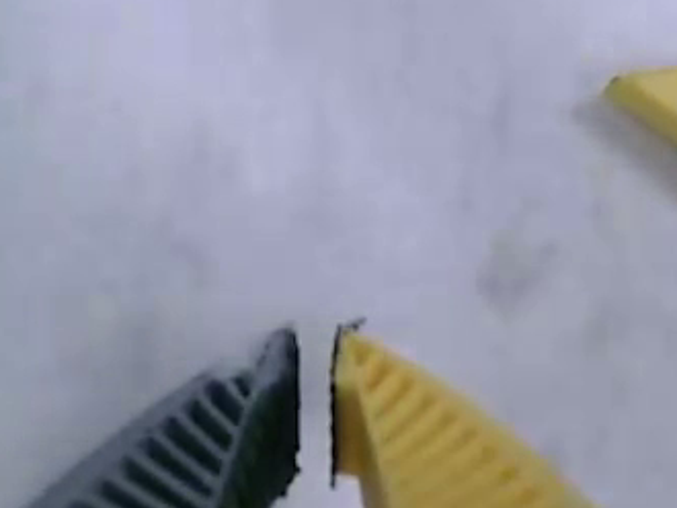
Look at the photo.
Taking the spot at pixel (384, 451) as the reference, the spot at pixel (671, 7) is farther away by 0.03 m.
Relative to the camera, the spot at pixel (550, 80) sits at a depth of 0.14 m.
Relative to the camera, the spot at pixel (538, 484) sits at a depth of 0.11 m.
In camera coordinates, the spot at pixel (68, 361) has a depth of 0.14 m.
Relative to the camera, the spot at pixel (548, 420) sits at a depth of 0.14 m.
